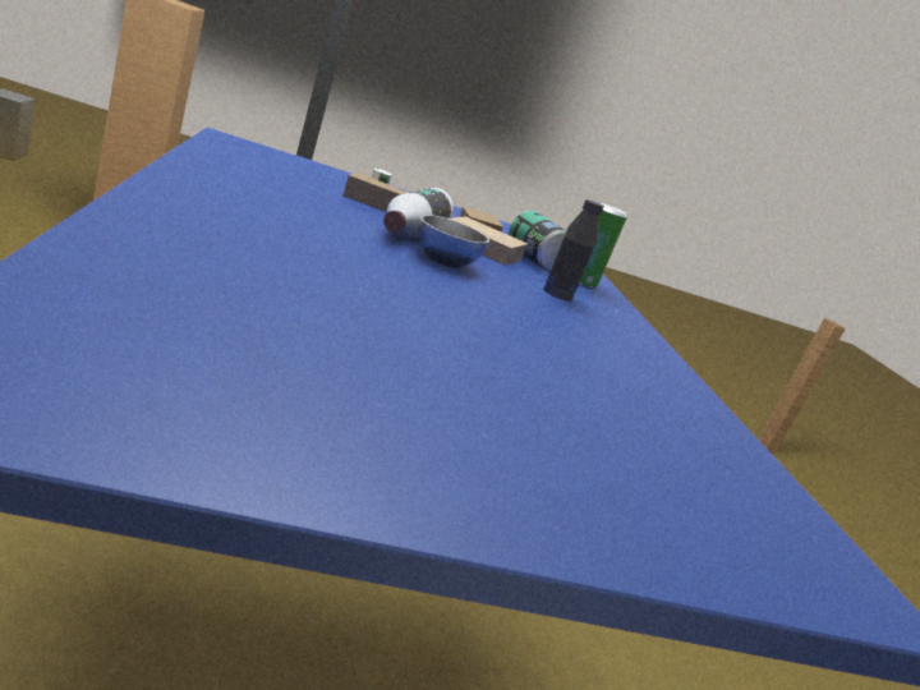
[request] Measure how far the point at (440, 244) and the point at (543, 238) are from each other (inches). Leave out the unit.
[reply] 10.0
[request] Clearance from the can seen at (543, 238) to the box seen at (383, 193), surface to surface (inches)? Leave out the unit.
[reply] 6.9
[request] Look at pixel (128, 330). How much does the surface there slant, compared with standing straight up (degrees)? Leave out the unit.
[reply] 90
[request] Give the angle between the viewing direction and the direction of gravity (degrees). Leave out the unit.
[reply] 70
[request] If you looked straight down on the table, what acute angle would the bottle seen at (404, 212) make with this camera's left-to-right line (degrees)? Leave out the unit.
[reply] 74
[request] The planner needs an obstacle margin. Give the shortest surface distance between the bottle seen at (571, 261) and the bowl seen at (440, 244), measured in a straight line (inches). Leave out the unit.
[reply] 4.2
